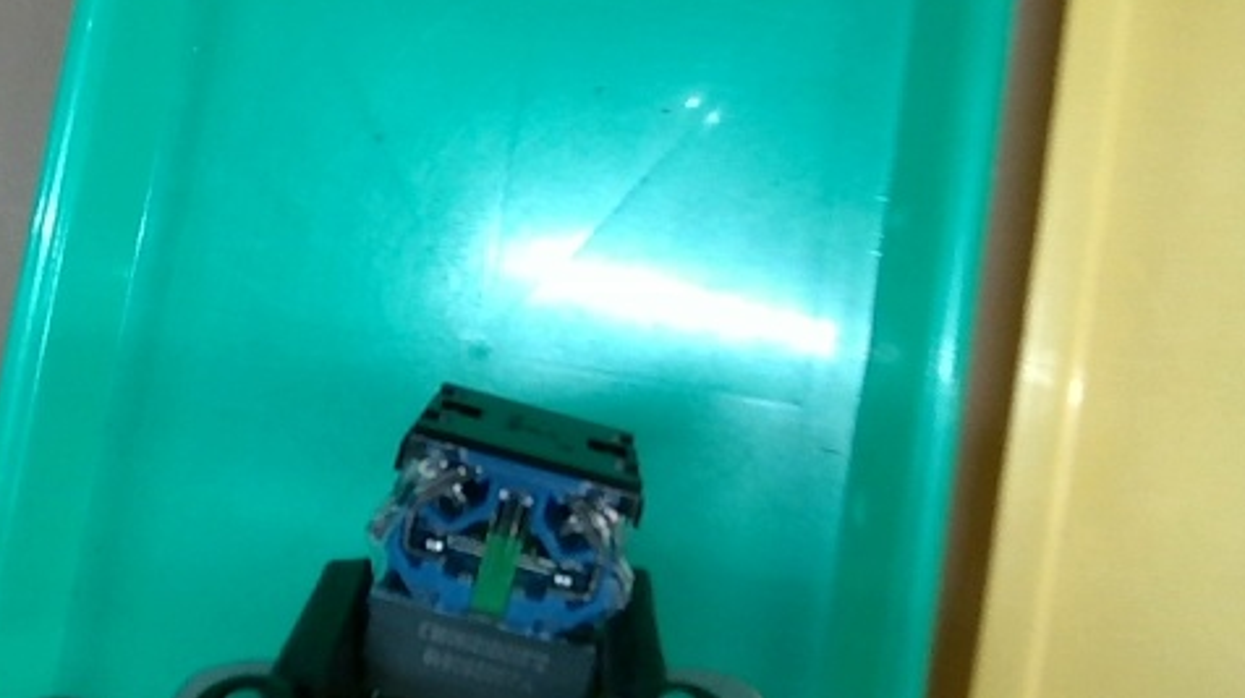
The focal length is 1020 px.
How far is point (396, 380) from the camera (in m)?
0.29
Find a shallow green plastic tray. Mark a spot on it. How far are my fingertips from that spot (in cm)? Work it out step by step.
Where the fingertips would meet: at (491, 628), depth ≈ 16.4 cm
Shallow green plastic tray: at (547, 74), depth ≈ 29.2 cm
Ahead = object depth − fingertip depth = 29.2 − 16.4 = 12.8 cm
Right of the fingertips ≈ 0.8 cm
Down from the fingertips ≈ -11.3 cm
Straight-line distance = √(ahead² + right² + down²) = √(12.8² + 0.8² + (-11.3)²) = 17.1 cm
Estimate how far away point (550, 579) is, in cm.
13.3
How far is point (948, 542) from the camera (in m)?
0.26
